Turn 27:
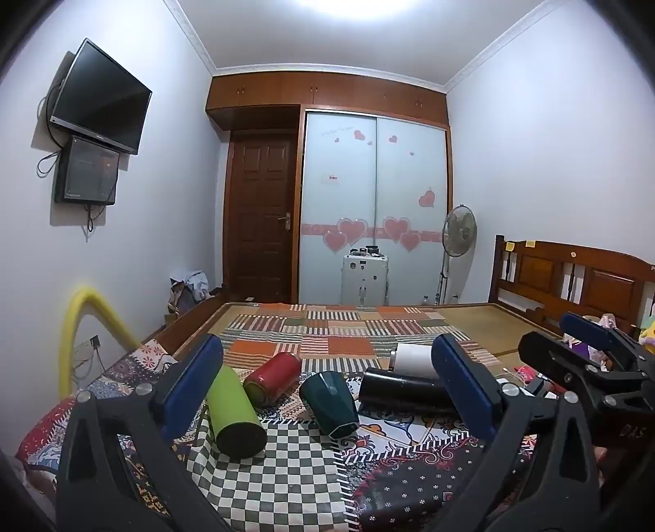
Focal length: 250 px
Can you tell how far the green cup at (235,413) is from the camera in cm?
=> About 24.9 cm.
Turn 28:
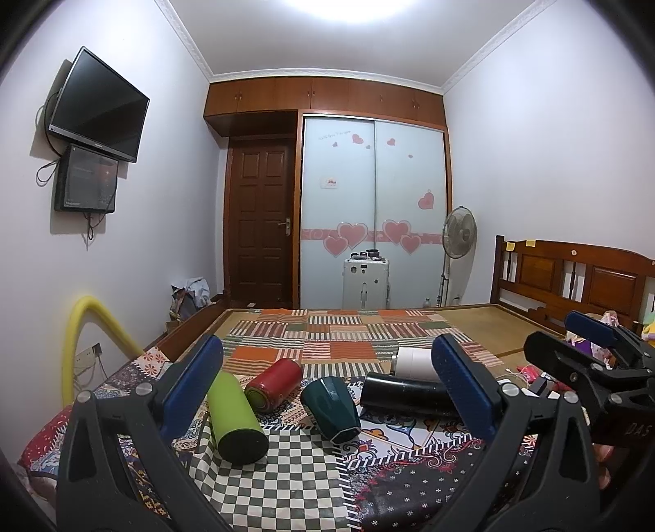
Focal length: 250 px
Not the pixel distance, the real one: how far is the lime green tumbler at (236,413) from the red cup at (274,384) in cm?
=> About 10.4 cm.
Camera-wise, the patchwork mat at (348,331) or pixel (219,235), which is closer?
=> The patchwork mat at (348,331).
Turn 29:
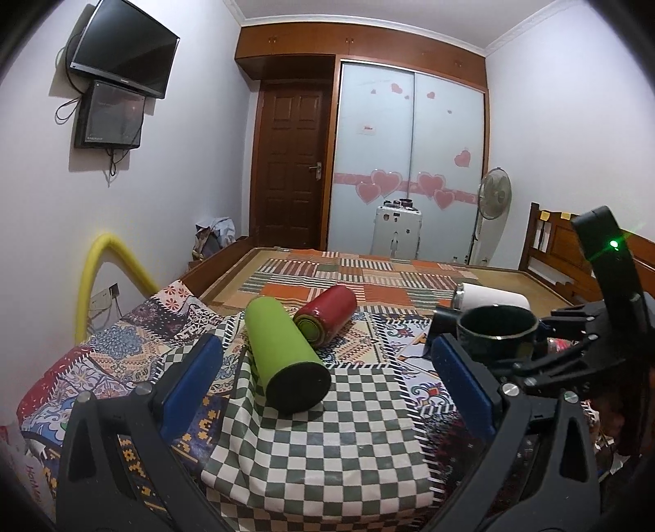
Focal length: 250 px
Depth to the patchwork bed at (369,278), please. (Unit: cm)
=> About 112.4 cm.
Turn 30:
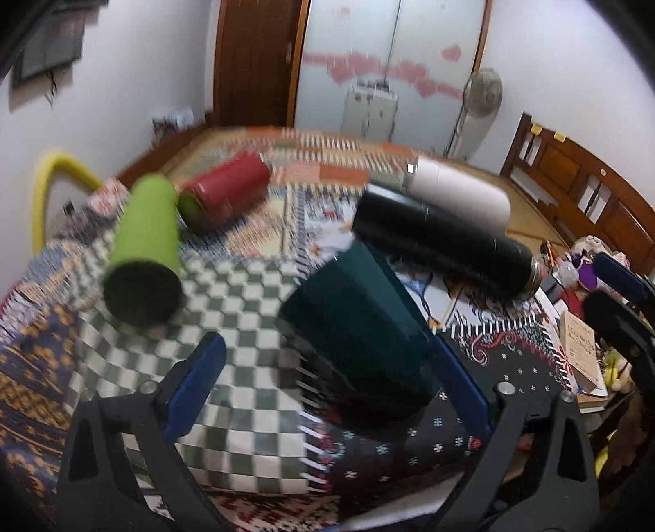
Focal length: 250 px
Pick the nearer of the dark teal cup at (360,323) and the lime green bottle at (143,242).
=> The dark teal cup.
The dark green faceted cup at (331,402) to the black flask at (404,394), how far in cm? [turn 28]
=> About 11.2 cm.
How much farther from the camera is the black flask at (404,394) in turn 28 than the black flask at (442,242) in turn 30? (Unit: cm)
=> 11.5 cm.
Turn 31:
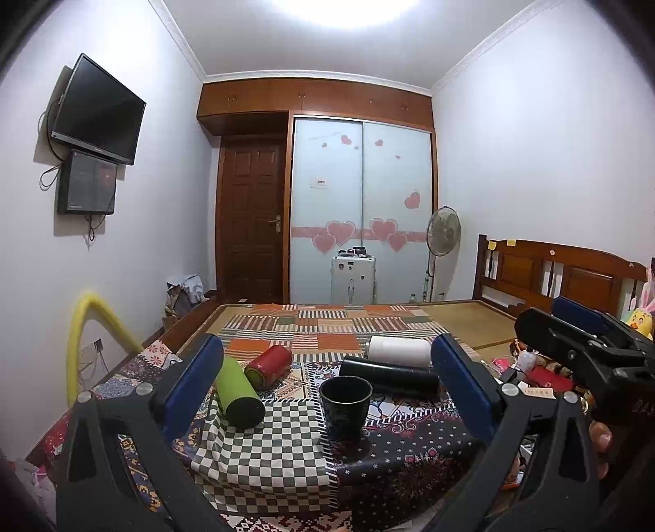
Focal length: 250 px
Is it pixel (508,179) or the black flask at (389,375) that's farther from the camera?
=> Pixel (508,179).
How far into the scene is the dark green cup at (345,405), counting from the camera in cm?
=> About 28.7 cm.
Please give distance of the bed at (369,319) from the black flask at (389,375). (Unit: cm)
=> About 98.1 cm.
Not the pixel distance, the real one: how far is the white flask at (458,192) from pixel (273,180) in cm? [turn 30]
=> About 62.1 cm.
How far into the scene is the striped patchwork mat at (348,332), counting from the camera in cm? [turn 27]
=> About 114.6 cm.
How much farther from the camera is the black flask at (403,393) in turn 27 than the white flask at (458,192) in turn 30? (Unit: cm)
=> 8.5 cm.
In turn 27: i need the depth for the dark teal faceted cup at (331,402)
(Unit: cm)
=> About 29.8 cm.
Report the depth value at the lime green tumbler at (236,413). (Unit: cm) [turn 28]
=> About 26.2 cm.
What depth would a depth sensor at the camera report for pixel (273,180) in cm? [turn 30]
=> About 74.8 cm.
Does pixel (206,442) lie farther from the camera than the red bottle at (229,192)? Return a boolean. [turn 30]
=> False
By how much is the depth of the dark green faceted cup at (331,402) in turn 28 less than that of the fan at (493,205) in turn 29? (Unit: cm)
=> 132.8 cm.
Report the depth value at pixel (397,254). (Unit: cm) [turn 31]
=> About 249.0 cm.
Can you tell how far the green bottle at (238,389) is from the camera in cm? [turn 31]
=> About 34.2 cm.
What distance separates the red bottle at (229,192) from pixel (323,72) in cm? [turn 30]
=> About 200.3 cm.
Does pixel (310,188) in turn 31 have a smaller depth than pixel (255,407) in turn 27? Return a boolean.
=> False
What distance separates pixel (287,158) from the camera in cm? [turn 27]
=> About 276.0 cm.
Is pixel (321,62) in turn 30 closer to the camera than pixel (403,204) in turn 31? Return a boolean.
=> True
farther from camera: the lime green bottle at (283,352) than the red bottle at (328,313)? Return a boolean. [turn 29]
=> False
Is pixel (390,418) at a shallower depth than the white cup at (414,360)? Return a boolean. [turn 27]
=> True
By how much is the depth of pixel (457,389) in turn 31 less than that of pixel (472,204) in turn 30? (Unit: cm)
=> 15.4 cm.
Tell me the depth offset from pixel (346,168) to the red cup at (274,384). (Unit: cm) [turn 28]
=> About -189.7 cm.
